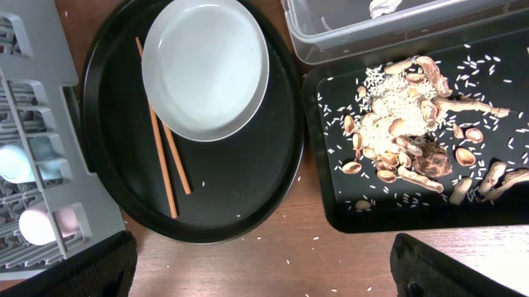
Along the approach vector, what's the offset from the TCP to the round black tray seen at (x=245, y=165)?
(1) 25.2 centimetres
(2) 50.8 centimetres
(1) 25.2 centimetres
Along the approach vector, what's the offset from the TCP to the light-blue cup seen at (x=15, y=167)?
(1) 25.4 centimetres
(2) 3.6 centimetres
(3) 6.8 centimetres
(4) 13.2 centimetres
(1) 25.4 centimetres
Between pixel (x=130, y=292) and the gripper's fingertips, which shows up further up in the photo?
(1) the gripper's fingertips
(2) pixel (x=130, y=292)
(1) the gripper's fingertips
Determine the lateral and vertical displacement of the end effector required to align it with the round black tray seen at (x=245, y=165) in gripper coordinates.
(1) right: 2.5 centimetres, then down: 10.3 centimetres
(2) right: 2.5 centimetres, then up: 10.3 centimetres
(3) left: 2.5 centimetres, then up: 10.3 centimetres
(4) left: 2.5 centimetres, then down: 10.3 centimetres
(4) left: 2.5 centimetres, then down: 10.3 centimetres
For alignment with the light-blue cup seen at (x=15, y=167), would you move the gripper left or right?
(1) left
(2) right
(1) left
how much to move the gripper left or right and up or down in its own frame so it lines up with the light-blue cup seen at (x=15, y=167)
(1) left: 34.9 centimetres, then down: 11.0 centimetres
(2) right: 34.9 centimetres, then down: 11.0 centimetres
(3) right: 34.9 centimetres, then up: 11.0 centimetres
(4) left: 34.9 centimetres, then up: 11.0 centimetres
(1) left: 34.9 centimetres, then down: 11.0 centimetres
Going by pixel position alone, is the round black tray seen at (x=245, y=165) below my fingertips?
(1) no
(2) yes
(1) no
